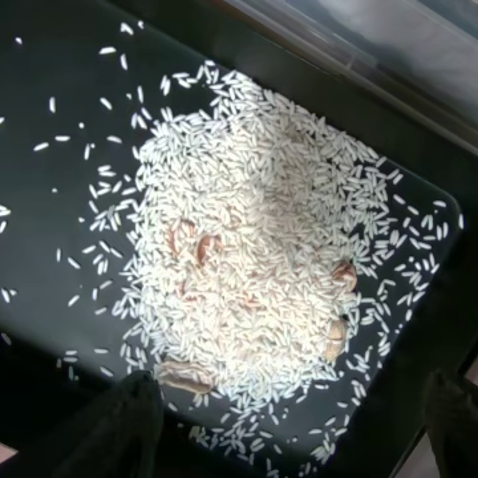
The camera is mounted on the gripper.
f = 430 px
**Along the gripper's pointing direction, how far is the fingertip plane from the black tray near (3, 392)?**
0.068 metres.

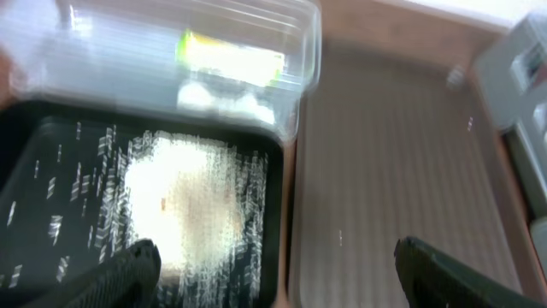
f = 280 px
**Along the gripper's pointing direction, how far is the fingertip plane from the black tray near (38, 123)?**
0.202 metres.

